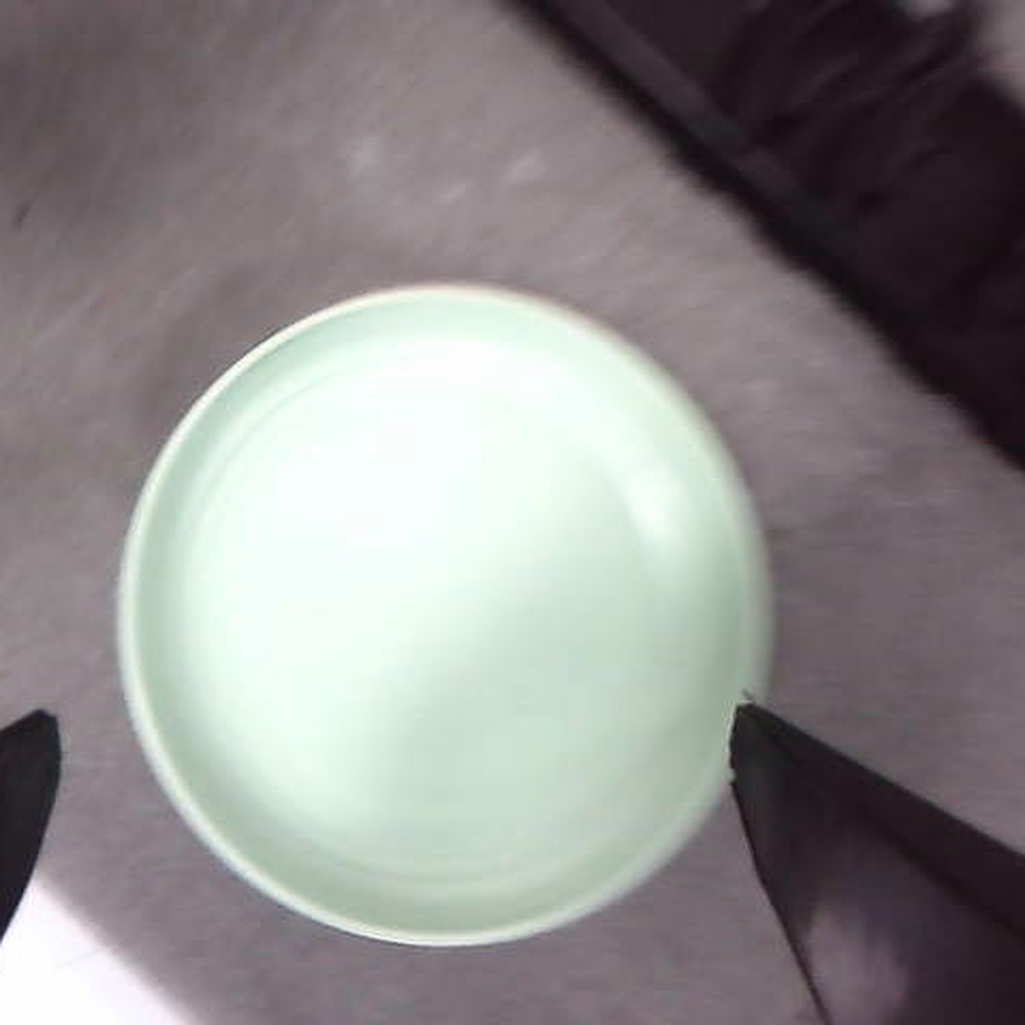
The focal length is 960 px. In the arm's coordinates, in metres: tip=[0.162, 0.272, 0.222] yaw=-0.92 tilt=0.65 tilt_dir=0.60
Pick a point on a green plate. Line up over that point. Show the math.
Green plate: pixel (445, 592)
Where the gripper would land: (368, 767)
Gap right in the image ≈ 0.025 m
Gap up in the image ≈ 0.058 m
Image right, in the arm's axes = (cos(yaw), sin(yaw)) = (cos(-0.92), sin(-0.92)) = (0.606, -0.796)
Image up, in the arm's axes = (-sin(yaw), cos(yaw)) = (0.796, 0.606)
Move = gap right * image right + gap up * image up = 0.025 * (0.606, -0.796) + 0.058 * (0.796, 0.606) = (0.061, 0.015) m
Goal = tip + move = (0.162, 0.272) + (0.061, 0.015) = (0.223, 0.287) m
Length of the move = sqrt(0.061^2 + 0.015^2) = 0.063 m
Lined up already (within 0.02 m)? 0.063 >= 0.02, so no
